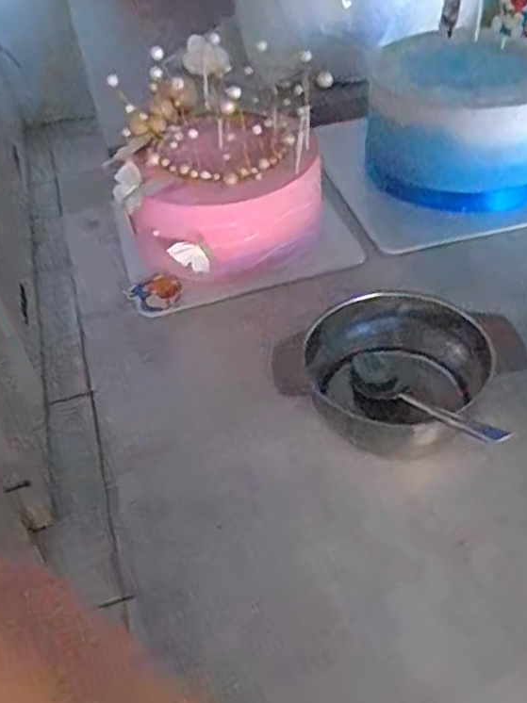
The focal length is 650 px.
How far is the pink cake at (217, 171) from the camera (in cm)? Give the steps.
Edges: (213, 32), (213, 279)
True size ≈ 23.0 cm
Size in the image = 279 − 32 = 247 px
Distance from the camera = focal length × true size / size in the image = 650 × 23.0 / 247 = 60.5 cm
